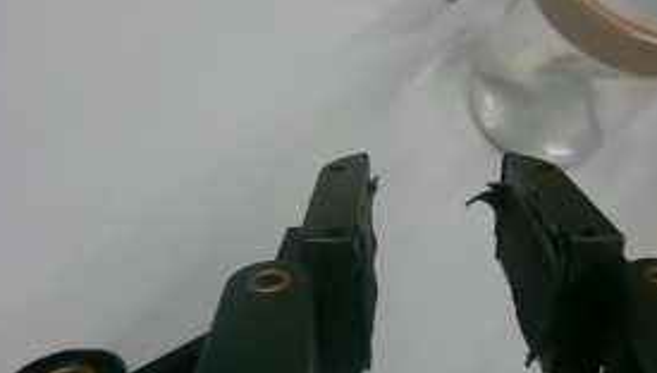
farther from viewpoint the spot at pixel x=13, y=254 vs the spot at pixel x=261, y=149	spot at pixel x=261, y=149
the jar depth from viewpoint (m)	0.173
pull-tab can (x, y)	Can't see any pull-tab can.
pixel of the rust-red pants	Not found.
